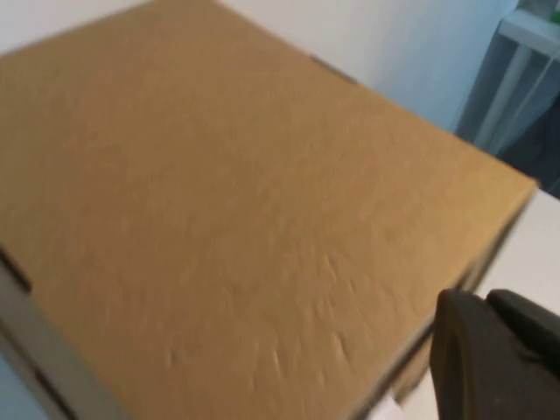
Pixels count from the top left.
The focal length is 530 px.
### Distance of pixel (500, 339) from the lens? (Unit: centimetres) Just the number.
9.0

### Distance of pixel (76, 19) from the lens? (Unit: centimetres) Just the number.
37.5

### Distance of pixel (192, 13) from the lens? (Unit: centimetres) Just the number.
40.1

